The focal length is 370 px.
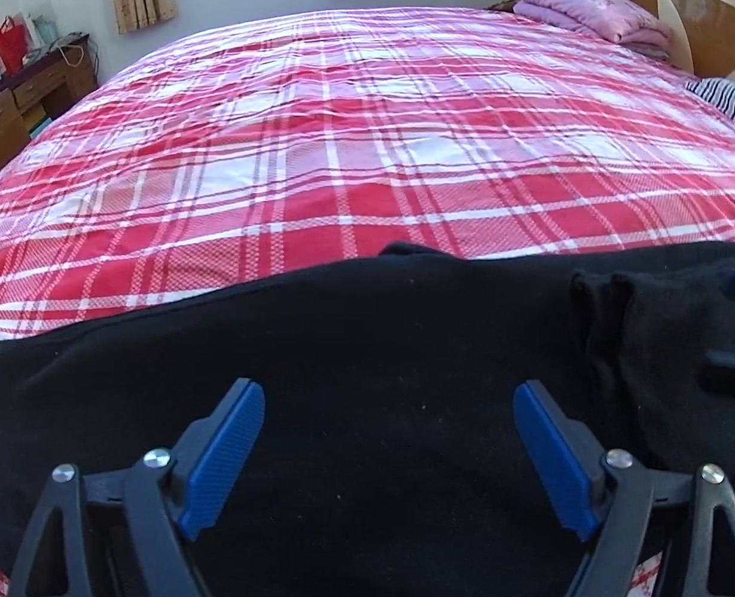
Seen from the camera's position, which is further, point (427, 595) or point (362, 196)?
point (362, 196)

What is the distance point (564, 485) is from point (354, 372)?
0.280 ft

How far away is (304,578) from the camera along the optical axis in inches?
3.77

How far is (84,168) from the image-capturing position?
0.969 feet

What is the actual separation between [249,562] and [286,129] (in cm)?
31.2

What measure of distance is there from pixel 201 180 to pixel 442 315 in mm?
216

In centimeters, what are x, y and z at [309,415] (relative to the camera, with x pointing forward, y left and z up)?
(12.8, 2.1, -4.2)

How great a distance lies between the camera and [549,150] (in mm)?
267

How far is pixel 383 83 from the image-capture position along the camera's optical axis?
14.68 inches

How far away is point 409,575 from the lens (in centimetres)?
9.6

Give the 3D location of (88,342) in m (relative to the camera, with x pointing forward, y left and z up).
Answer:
(0.129, 0.125, -0.021)

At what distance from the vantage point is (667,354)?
0.432ft

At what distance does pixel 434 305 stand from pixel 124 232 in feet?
0.718

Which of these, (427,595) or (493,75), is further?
(493,75)

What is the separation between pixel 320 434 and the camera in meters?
0.124

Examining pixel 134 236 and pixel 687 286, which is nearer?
pixel 687 286

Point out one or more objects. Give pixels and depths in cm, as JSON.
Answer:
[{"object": "bed", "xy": [368, 128], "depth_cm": 29.1}, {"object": "folded pink blanket", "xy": [594, 8], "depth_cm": 73.0}]

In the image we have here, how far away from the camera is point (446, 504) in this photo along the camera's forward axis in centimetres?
11.0
